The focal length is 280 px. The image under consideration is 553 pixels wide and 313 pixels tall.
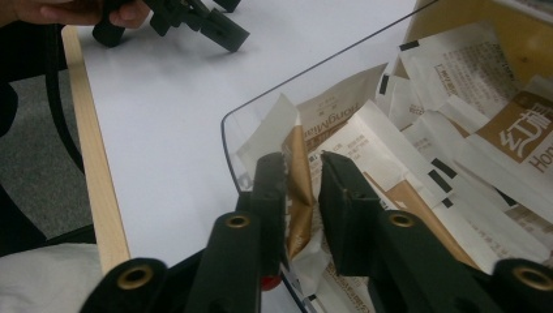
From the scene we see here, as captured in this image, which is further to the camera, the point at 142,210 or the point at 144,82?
the point at 144,82

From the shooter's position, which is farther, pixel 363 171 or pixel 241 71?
pixel 241 71

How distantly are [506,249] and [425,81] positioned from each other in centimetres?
8.0

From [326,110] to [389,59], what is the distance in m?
0.04

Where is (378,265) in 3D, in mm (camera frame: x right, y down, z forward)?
(26, 28, 71)

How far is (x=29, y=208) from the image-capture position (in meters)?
0.89

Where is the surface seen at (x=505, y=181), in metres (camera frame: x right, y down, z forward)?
(0.086, 0.010, 0.105)

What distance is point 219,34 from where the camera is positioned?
249mm

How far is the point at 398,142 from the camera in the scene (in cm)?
11.4

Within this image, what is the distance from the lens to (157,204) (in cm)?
17.1

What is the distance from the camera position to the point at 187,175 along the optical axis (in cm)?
18.3

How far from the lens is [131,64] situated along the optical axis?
0.26 m

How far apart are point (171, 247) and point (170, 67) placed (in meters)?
0.17

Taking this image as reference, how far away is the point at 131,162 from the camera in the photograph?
19.1cm

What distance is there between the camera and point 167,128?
0.21 m

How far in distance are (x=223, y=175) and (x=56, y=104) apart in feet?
0.82

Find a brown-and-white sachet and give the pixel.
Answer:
(298,189)
